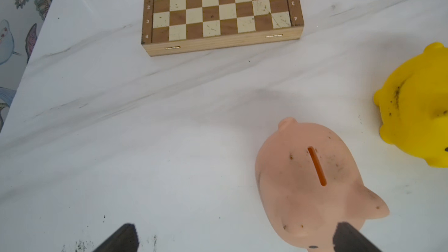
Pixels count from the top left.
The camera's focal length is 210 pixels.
In this image, the chessboard at (221, 7) sits on the gripper's left.
Only counting the approach direction, the chessboard at (221, 7) is forward of the fingertip plane by 29 cm.
The end-effector-frame vertical offset from the gripper line to the chessboard at (221, 7) comes out to 9 cm up.
